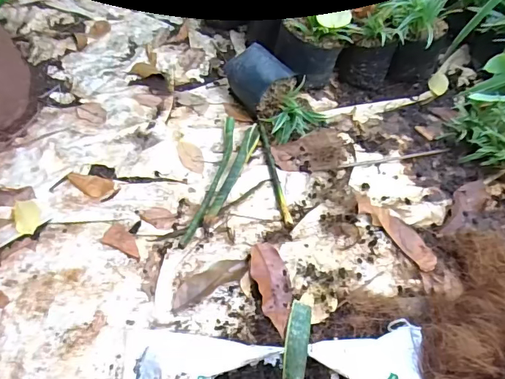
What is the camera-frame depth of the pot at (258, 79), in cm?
93.0
